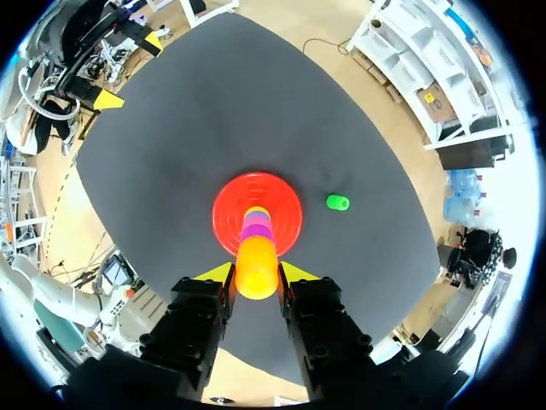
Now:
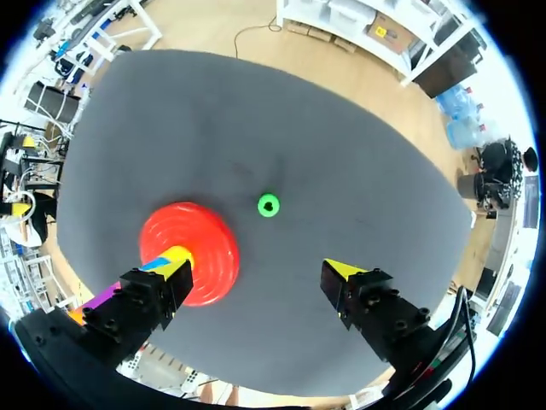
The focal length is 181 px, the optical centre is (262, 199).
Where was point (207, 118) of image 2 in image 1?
[314, 123]
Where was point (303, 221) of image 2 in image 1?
[347, 222]
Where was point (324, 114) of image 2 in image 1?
[382, 160]
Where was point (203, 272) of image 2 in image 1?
[273, 235]
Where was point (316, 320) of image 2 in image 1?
hidden
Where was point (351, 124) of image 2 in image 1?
[393, 173]
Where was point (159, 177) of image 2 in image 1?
[259, 146]
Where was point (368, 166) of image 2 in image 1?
[392, 204]
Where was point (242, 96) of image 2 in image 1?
[341, 122]
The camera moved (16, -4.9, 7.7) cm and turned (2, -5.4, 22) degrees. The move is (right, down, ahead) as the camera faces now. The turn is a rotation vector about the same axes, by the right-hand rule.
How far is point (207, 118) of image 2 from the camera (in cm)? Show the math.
In image 1: (314, 123)
Lens distortion: too large to triangulate
Estimated depth ≈ 25.8 cm
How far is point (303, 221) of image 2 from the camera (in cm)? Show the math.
In image 1: (347, 222)
Lens distortion: too large to triangulate
Estimated depth ≈ 25.5 cm
